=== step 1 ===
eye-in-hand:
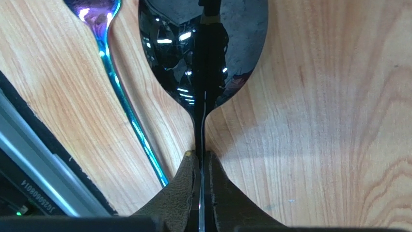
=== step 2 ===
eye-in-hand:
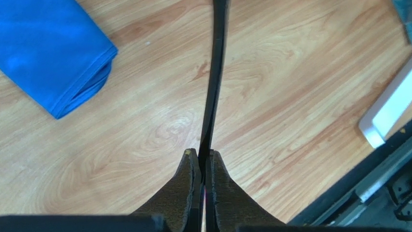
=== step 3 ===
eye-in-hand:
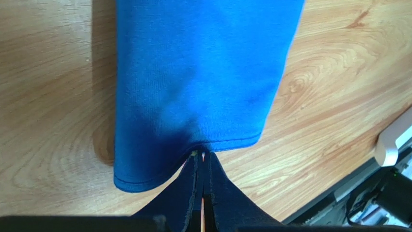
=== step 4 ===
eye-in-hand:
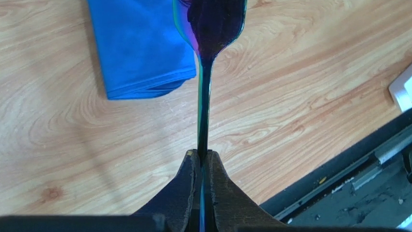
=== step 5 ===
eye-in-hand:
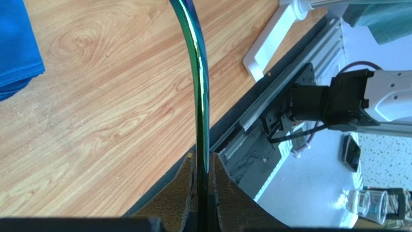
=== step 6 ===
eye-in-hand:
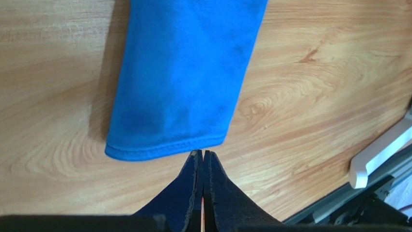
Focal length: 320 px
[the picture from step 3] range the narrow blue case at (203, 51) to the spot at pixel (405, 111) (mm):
393
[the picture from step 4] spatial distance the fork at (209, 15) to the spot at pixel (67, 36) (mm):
178
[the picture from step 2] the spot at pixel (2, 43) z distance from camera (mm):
236
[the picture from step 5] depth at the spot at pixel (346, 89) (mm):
479
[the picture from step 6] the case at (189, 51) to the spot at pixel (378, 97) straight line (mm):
321
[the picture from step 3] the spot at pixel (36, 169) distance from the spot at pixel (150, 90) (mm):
50
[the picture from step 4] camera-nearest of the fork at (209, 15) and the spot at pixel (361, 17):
fork at (209, 15)
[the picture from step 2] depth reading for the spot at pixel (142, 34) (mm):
295
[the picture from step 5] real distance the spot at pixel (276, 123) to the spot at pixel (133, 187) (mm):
281
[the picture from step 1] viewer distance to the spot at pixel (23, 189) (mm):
210
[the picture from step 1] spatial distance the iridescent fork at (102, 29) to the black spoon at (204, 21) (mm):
41
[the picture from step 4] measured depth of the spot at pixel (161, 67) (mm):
257
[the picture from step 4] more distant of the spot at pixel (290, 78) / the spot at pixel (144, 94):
spot at pixel (290, 78)
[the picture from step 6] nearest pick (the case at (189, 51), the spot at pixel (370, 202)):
case at (189, 51)
